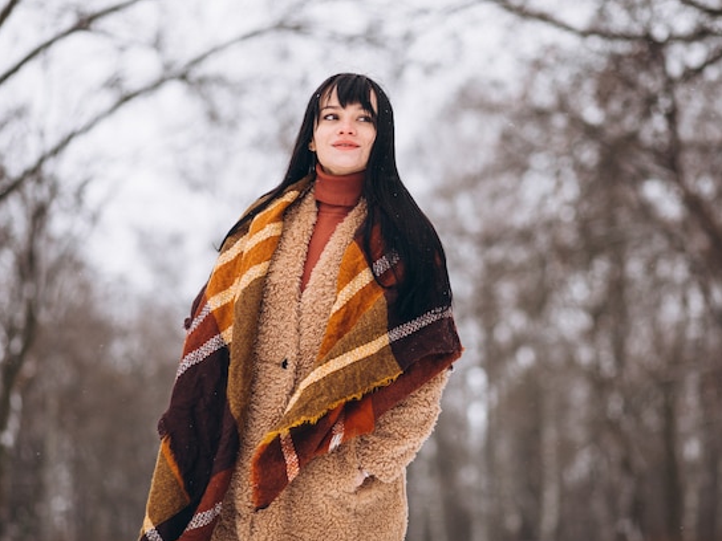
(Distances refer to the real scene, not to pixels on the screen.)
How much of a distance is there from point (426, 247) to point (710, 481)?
36152 mm

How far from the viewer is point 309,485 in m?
2.56

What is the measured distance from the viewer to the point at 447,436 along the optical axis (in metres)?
32.4

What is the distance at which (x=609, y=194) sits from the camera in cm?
1138

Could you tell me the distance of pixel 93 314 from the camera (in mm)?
30784

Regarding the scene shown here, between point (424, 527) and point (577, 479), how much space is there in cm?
1050

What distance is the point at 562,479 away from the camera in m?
29.9

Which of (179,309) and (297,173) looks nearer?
(297,173)

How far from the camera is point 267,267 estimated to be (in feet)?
8.89

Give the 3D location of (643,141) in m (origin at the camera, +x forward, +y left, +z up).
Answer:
(10.56, -3.27, 1.50)

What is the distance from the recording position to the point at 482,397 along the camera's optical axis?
79.4ft

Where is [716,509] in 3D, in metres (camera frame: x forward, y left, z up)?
(30.78, -11.99, -8.09)

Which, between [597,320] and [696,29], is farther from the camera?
[597,320]

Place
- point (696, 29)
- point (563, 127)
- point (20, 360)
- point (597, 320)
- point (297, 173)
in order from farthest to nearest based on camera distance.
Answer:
point (597, 320)
point (563, 127)
point (20, 360)
point (696, 29)
point (297, 173)

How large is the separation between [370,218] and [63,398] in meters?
28.2

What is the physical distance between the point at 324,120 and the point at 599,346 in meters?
15.9

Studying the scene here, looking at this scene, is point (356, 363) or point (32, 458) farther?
point (32, 458)

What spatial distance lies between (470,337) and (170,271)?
9734 millimetres

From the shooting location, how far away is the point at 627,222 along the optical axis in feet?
43.1

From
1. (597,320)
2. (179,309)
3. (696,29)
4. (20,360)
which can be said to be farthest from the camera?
(179,309)

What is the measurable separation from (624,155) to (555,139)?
49.0 inches

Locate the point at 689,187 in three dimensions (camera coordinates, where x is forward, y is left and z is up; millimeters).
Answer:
(10458, -3767, 951)

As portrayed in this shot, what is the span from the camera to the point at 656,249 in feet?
43.0
